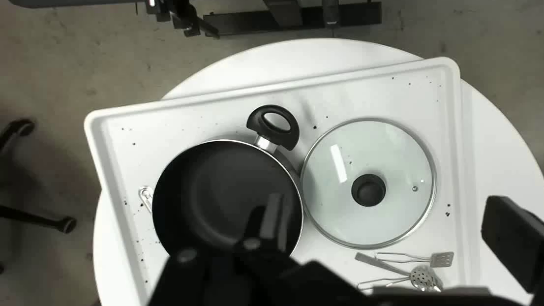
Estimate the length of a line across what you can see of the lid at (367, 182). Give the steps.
Physical size ~ 24.3 cm
Edges: (364, 120), (372, 247)
Size in the image = sqrt((372 - 364)**2 + (247 - 120)**2) = 127 px
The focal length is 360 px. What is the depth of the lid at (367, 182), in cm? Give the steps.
Depth = focal length * physical size / size in the image = 360 * 24.3 / 127 = 68.9 cm
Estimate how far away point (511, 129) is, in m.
0.620
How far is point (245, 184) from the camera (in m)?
0.679
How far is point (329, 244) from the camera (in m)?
0.699
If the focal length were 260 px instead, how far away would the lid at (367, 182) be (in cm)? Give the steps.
Depth = focal length * physical size / size in the image = 260 * 24.3 / 127 = 49.7 cm
